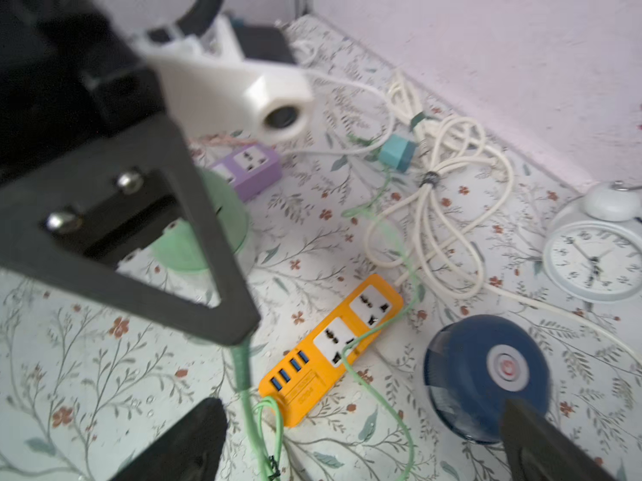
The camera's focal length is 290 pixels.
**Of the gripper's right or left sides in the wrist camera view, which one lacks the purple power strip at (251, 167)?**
Right

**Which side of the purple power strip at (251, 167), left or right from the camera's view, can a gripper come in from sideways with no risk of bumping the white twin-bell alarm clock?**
Left

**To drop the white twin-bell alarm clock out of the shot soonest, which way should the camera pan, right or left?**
Left

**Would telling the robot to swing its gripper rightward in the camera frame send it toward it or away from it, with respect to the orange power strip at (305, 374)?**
Away from it

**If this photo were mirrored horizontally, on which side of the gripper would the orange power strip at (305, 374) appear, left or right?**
Right

